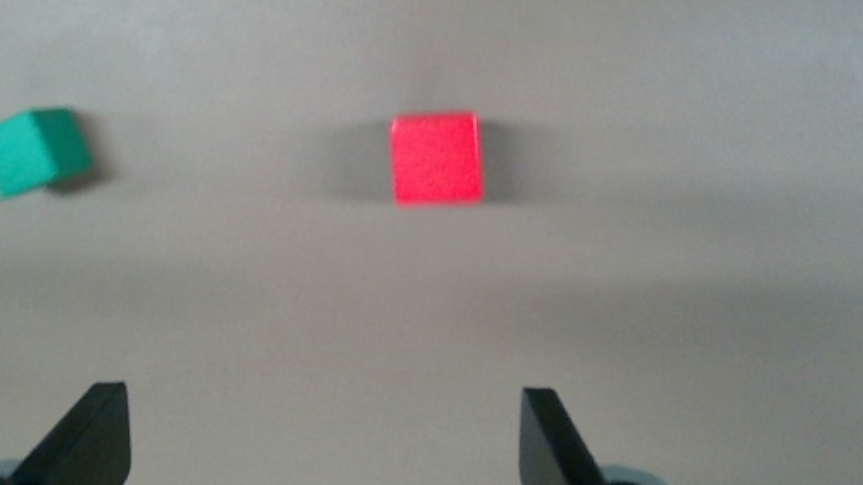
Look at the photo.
Is the block at pixel (434, 145) left or right of the gripper, and by how much? (in metres)
Answer: right by 0.05 metres
In the wrist camera, up or down from the end effector centerline, how far is the block at pixel (434, 145)? (in metres)
Answer: up by 0.04 metres
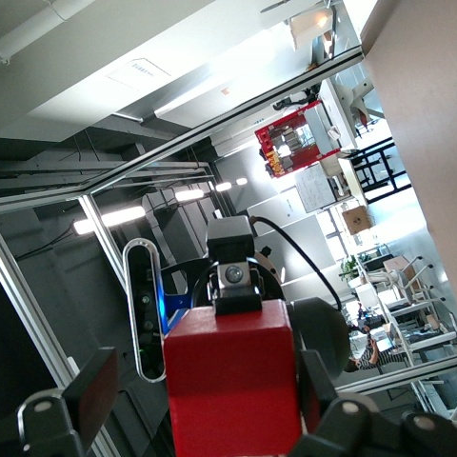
Is the red block at pixel (230, 364) left or right of the gripper, and by how much? (in metres)
Answer: right by 0.01 metres
In the wrist camera, up or down from the end effector centerline, how far is the red block at pixel (230, 364)? (in metres)
Answer: up by 0.01 metres
